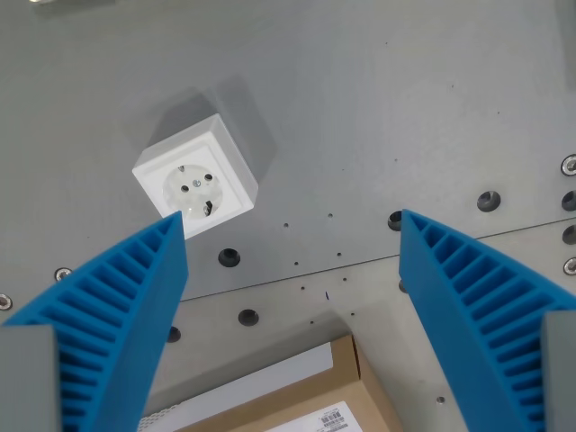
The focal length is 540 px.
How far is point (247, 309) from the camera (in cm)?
46.9
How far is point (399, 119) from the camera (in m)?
0.398
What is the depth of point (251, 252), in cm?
44.5
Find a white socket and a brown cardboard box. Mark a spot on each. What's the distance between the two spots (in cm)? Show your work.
White socket: pixel (194, 173), depth ≈ 37.5 cm
Brown cardboard box: pixel (351, 382), depth ≈ 42.4 cm
Difference in the image plane ≈ 19.5 cm
Depth difference = 42.4 − 37.5 = 4.9 cm
Total distance = √(difference in the image plane² + depth difference²) = √(19.5² + 4.9²) = 20.1 cm
